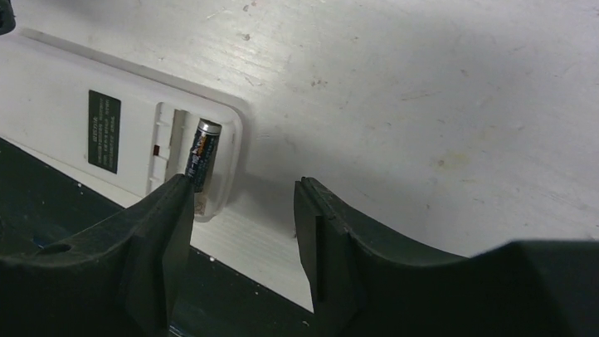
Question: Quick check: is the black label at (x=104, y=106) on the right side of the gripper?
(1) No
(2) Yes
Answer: 1

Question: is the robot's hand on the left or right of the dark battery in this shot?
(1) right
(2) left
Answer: 1

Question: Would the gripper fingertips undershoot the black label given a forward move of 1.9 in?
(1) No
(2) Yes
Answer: 1

